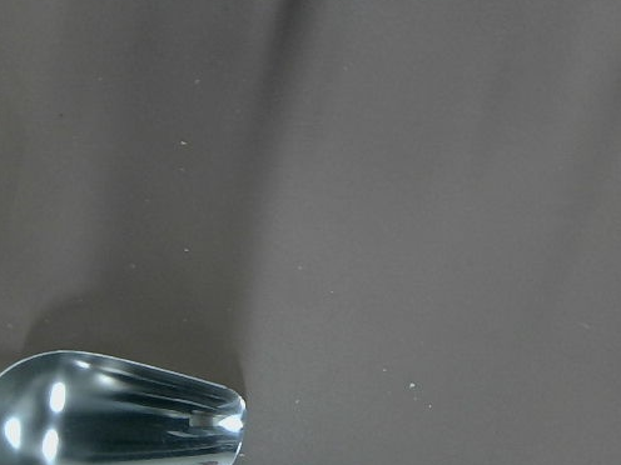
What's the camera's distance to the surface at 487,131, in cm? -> It's about 33.5 centimeters away.
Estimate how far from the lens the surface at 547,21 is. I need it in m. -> Depth: 0.328 meters.
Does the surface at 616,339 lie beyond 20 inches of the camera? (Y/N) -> N
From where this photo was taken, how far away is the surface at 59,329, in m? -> 0.356 meters from the camera.
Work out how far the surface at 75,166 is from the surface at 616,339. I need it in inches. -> Somewhere around 13.4 inches.
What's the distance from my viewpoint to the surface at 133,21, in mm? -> It's 336 millimeters away.
